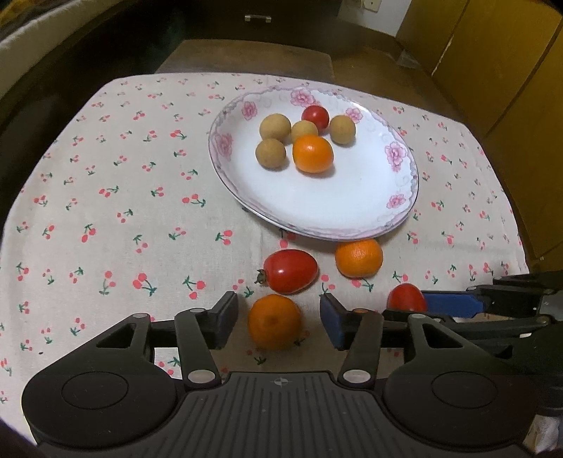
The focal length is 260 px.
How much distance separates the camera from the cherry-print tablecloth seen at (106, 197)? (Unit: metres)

Looks like 0.188 m.

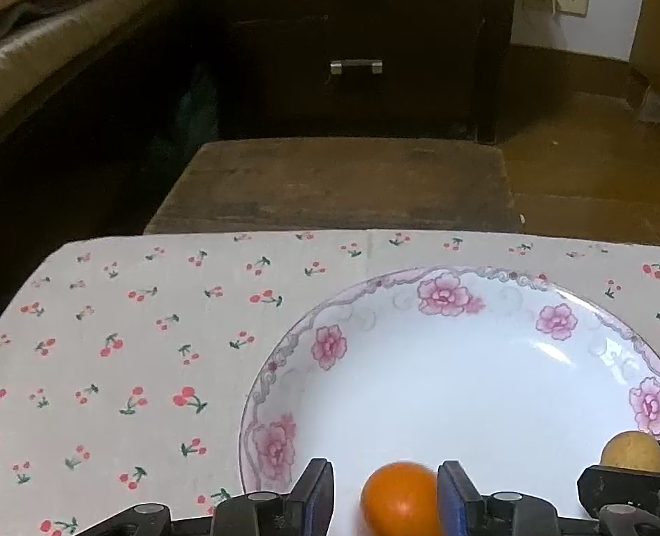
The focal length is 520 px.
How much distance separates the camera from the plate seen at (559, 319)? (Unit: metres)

Looks like 0.236 m.

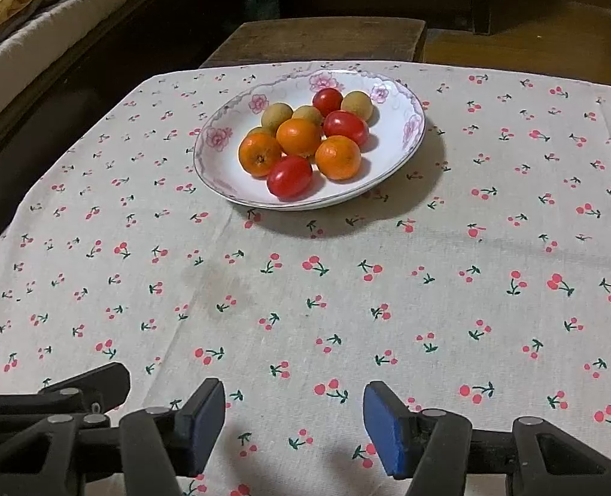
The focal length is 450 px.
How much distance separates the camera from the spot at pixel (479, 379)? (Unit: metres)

Looks like 0.226 m.

